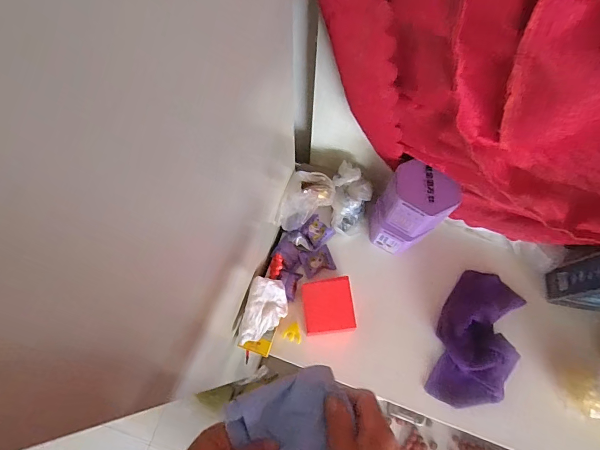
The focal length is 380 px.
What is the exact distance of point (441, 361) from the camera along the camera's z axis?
2.177 feet

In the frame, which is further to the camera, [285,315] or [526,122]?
[285,315]

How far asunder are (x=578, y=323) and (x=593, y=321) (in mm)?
27

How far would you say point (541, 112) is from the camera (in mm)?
371

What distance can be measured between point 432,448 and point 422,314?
841 millimetres

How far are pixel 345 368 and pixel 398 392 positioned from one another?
0.334ft

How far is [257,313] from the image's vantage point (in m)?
0.631

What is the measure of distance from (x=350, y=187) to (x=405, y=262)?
0.602 feet

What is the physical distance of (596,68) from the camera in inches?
11.76

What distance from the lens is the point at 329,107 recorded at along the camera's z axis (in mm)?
600

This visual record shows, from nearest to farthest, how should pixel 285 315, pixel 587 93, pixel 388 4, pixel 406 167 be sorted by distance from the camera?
1. pixel 587 93
2. pixel 388 4
3. pixel 406 167
4. pixel 285 315

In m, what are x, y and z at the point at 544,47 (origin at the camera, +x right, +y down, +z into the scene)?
(0.198, -0.145, 0.305)

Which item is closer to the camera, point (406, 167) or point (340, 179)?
point (406, 167)

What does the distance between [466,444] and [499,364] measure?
2.746 feet

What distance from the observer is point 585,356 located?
74.4 cm

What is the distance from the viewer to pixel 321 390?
39.4cm

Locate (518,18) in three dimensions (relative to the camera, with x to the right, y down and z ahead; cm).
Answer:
(17.5, -16.5, 30.1)

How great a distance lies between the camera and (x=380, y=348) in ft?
2.299

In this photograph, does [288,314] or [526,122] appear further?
[288,314]

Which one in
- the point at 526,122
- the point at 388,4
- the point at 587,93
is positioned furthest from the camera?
the point at 526,122

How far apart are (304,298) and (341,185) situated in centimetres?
21.4

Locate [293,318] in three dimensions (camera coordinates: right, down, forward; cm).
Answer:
(-1.1, 17.2, 69.2)

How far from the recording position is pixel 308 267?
2.337 ft
